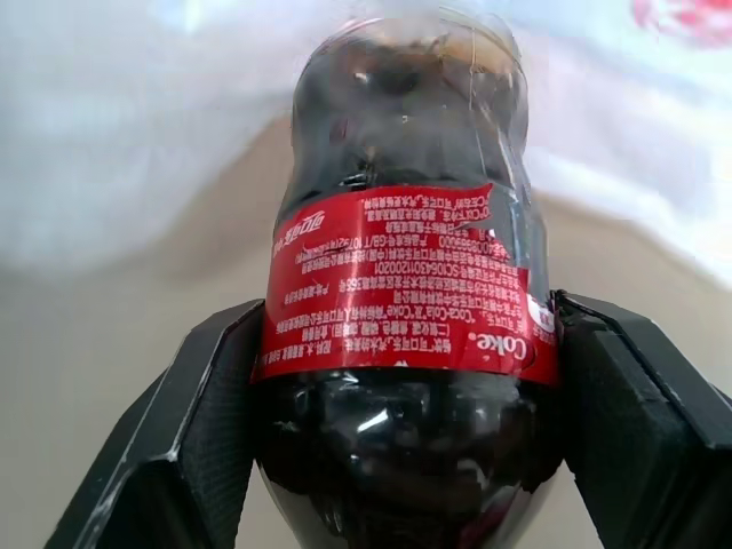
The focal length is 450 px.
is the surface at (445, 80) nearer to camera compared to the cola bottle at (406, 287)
No.
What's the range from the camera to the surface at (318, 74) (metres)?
0.103 metres, roughly.
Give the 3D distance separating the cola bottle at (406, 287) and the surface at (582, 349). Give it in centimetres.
approx 3.3 centimetres
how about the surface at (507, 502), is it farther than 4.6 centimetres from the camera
Yes.
